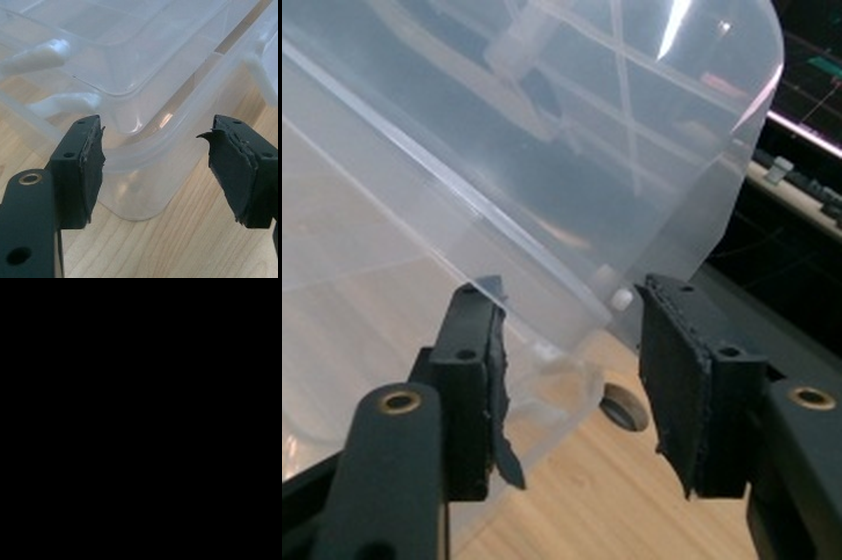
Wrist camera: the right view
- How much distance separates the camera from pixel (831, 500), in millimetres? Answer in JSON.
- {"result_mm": 54}
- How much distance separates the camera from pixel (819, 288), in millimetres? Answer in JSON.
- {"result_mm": 1781}
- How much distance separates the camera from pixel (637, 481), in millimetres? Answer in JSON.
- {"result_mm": 351}
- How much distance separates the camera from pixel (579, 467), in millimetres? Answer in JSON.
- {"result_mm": 336}
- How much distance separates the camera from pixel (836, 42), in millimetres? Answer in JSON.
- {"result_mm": 1387}
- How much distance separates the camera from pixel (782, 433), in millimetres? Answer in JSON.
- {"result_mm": 67}
